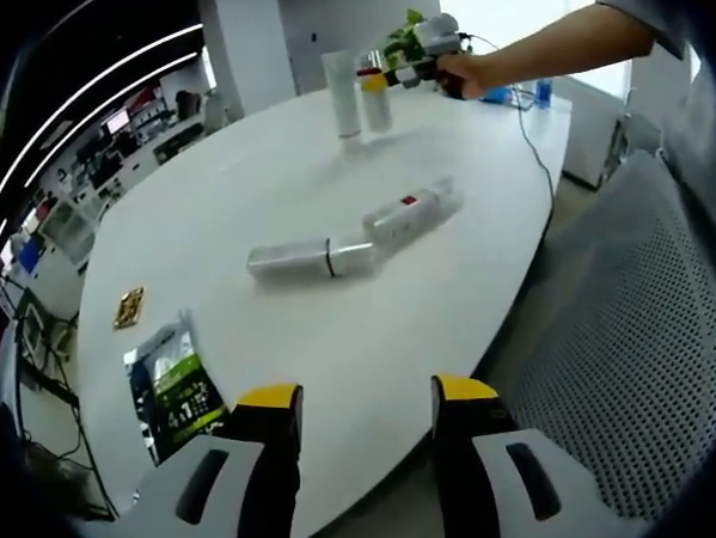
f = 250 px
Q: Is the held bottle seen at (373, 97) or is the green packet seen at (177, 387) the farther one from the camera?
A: It's the held bottle.
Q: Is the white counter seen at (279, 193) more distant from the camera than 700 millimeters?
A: no
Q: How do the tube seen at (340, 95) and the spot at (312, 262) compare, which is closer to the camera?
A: The spot at (312, 262), I think.
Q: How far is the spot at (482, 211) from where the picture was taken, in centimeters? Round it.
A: Close to 27 centimeters.
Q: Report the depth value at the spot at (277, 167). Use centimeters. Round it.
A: 42 centimeters, roughly.
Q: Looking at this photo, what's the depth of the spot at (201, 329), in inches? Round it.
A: That's 8 inches.
